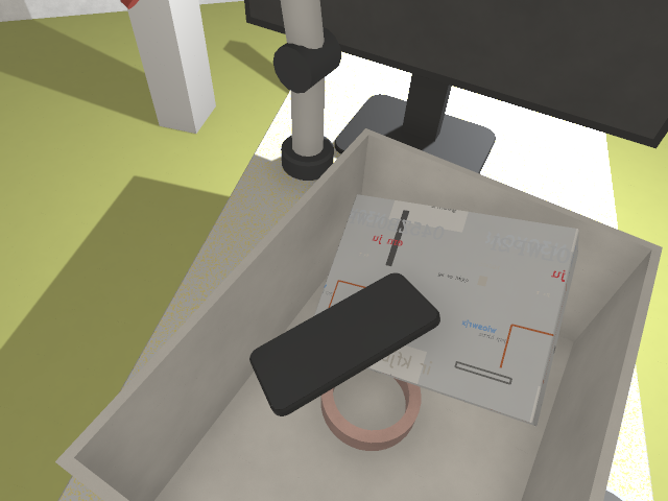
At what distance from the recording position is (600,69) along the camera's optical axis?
0.587 m

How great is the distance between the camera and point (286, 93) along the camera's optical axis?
7.842 ft

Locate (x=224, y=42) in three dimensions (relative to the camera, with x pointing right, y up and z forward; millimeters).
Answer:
(-576, 1100, 2659)

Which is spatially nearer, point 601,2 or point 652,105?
point 601,2

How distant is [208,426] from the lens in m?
0.487

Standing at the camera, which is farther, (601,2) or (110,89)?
(110,89)

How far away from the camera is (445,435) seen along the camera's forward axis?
49.9 centimetres

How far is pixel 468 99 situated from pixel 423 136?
0.508 feet

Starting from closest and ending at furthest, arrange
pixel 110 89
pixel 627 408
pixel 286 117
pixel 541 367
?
pixel 541 367 → pixel 627 408 → pixel 286 117 → pixel 110 89

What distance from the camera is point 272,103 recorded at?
2333mm

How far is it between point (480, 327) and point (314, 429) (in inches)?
7.79

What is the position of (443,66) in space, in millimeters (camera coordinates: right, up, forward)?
(146, 247, 675)

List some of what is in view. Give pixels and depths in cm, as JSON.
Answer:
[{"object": "monitor", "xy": [502, 61], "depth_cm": 63.3}, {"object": "box", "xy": [473, 292], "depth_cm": 42.8}, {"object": "phone", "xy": [341, 342], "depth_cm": 41.0}]

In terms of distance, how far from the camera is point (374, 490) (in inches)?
18.28

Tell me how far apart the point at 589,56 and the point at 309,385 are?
496mm

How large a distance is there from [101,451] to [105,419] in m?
0.027

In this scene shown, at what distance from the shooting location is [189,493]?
456 millimetres

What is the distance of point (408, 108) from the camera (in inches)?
29.82
